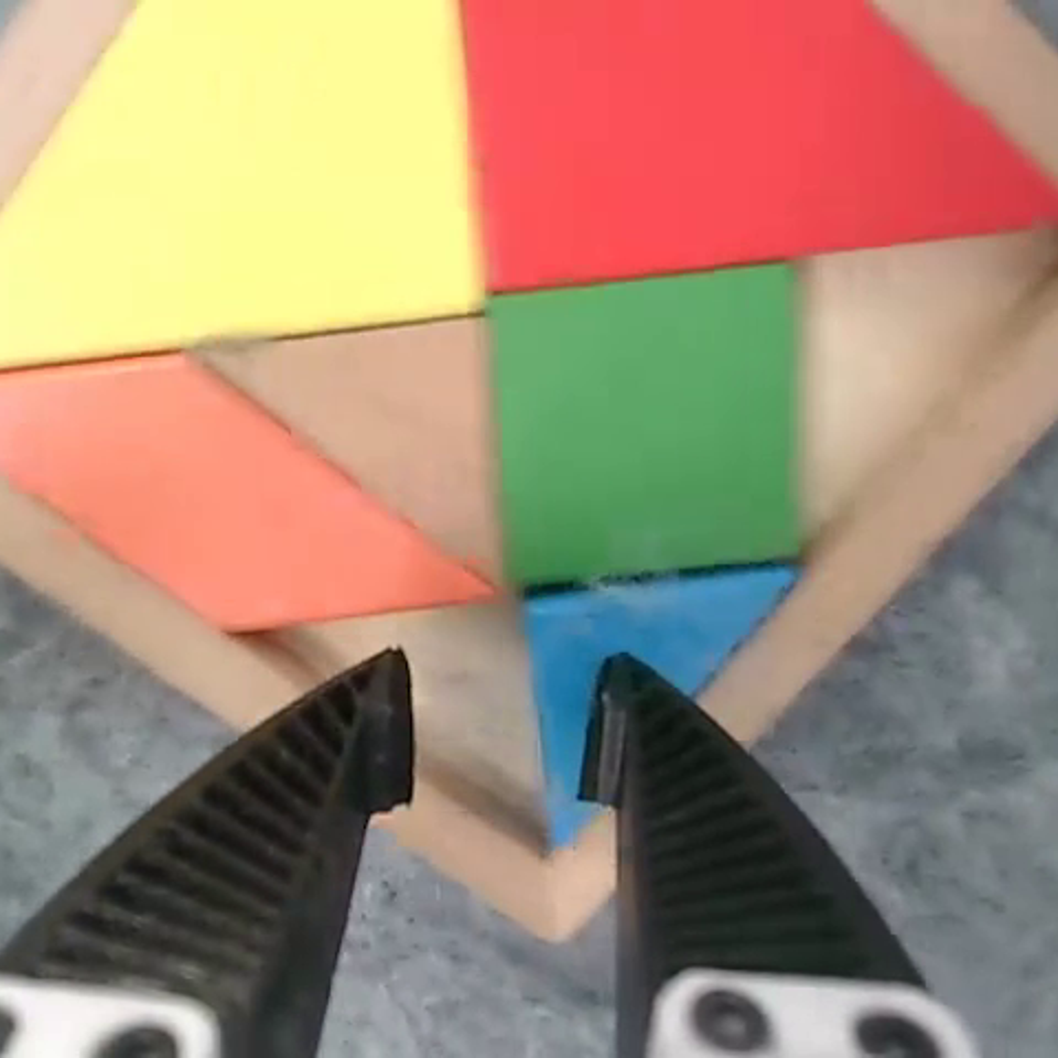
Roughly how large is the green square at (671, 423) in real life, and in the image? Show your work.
Real size ≈ 4.0 cm
Edges: (502, 438), (796, 412)
Size in pixels = √((796 − 502)² + (438 − 412)²) = 295 px
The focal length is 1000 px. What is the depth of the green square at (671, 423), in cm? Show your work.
Depth = focal length × real size ÷ size in pixels = 1000 × 4.0 ÷ 295 = 13.6 cm
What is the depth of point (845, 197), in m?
0.127
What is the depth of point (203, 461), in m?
0.141
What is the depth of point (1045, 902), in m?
0.149
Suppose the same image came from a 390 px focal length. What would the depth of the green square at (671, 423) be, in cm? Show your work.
Depth = focal length × real size ÷ size in pixels = 390 × 4.0 ÷ 295 = 5.3 cm
